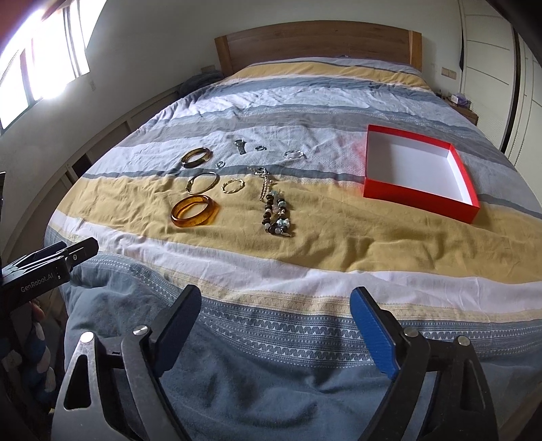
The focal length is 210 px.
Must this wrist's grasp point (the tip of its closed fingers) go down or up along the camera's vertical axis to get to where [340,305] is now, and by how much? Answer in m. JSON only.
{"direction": "down", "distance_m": 0.036}

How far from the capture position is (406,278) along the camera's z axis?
0.199 meters

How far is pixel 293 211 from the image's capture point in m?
0.293

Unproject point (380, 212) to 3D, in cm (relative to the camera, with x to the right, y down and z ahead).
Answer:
(14.5, -2.5, 26.4)

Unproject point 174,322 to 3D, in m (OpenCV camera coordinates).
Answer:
(-0.042, 0.037, 0.072)

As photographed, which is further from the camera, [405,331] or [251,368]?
[251,368]

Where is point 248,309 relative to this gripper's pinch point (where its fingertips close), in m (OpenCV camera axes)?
(-0.029, 0.043, 0.073)

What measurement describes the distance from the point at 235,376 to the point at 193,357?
0.047 metres

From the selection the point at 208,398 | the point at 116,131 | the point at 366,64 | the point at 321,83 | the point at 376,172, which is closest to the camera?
the point at 208,398

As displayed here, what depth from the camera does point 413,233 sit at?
236 mm

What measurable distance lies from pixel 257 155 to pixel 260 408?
411 mm

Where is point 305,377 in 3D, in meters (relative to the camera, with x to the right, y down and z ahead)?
(0.027, 0.134, 0.157)

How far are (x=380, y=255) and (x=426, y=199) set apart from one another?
118 mm

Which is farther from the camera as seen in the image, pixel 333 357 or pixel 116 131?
pixel 116 131

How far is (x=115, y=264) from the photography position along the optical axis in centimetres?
24.0

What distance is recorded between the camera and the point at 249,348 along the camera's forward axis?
7.12 inches

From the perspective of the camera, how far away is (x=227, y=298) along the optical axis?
21.3cm

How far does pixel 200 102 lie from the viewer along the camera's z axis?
3.167ft

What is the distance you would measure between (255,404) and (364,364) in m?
0.107

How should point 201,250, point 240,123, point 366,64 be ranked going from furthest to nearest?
point 366,64, point 240,123, point 201,250

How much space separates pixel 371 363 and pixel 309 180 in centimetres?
28.0

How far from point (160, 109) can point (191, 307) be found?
6.854 ft

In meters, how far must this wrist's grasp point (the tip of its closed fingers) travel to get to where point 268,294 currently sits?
0.085

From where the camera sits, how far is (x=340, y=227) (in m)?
0.264

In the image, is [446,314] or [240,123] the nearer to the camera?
[446,314]

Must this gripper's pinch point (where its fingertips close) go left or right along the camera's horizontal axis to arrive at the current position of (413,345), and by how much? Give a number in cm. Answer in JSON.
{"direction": "right", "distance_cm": 4.8}

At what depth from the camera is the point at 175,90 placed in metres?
1.556
